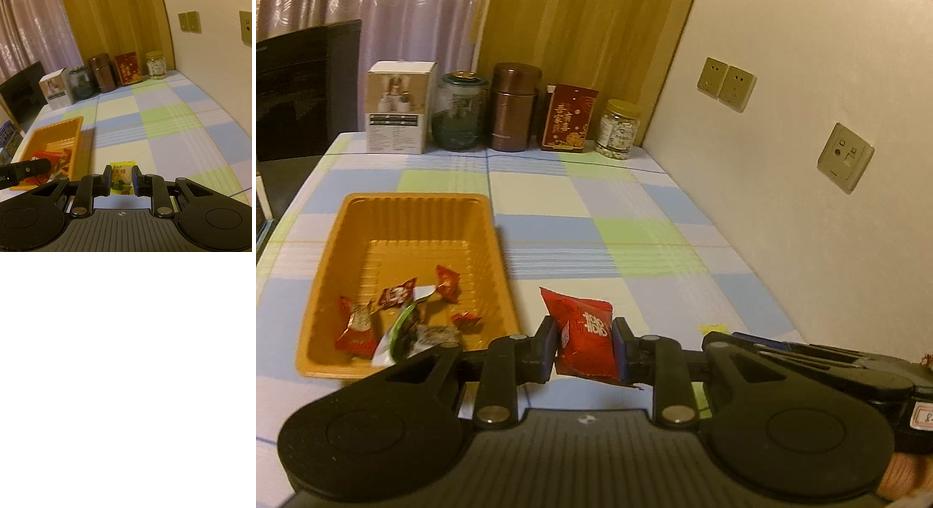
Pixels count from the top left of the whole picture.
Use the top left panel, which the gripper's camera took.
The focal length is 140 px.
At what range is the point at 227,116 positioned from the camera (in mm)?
397

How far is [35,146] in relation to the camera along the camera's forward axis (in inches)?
17.39

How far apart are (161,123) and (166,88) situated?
24.5cm

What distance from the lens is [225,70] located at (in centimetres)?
36.1

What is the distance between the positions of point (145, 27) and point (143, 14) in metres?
0.078

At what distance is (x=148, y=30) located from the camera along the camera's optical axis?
0.651 m

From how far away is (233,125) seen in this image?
363 mm

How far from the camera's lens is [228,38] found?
28.4cm

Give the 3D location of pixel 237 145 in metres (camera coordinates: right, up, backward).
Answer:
(0.300, -0.049, -0.303)

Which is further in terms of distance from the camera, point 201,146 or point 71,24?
point 71,24

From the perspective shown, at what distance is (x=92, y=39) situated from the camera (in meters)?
0.656

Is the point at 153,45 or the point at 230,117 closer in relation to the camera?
the point at 230,117

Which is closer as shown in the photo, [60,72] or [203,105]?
[203,105]

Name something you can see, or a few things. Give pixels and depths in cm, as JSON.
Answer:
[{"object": "tray", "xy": [58, 128], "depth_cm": 48.1}, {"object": "yellow candy packet", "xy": [122, 177], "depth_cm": 12.9}]

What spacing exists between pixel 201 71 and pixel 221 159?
395mm

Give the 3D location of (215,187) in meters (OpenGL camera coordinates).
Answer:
(0.191, -0.127, -0.243)

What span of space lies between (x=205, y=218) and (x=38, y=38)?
189.6 centimetres

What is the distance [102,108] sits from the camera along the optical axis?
0.622 metres
